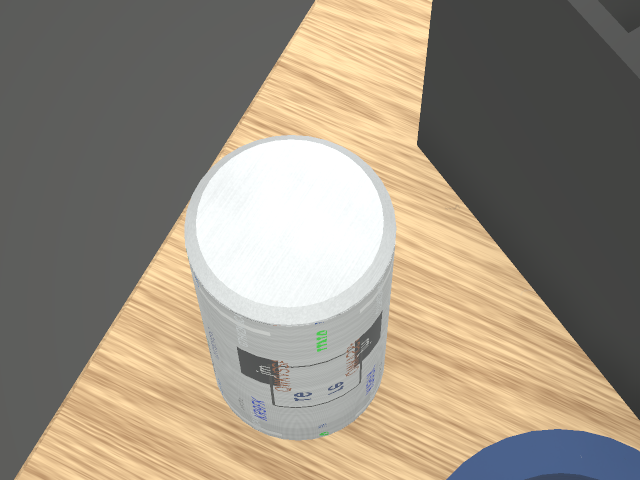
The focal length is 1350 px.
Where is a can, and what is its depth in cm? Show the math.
Position in the image: (293, 282)
Opposite edges: (200, 308), (392, 265)
Apparent span = √((392 − 200)² + (308 − 265)²) = 197 px
Real span ≈ 6.5 cm
Depth = focal length × real span / apparent span = 1350 × 6.5 / 197 = 44.5 cm
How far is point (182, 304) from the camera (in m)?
0.538
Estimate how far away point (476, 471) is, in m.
0.482
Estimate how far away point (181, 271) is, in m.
0.544
